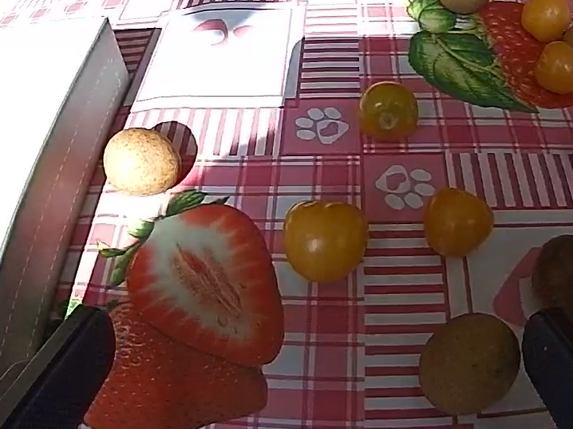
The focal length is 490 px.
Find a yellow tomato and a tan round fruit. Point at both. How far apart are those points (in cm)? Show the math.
Yellow tomato: pixel (326, 236), depth ≈ 13.1 cm
Tan round fruit: pixel (468, 366), depth ≈ 10.8 cm
Gap in the image plane ≈ 4.5 cm
Depth gap = 13.1 - 10.8 = 2.3 cm
Straight-line distance = √(gap in the image plane² + depth gap²) = √(4.5² + 2.3²) = 5.1 cm
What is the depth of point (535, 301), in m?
0.14
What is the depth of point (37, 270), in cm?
13.4
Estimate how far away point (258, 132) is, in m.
0.18
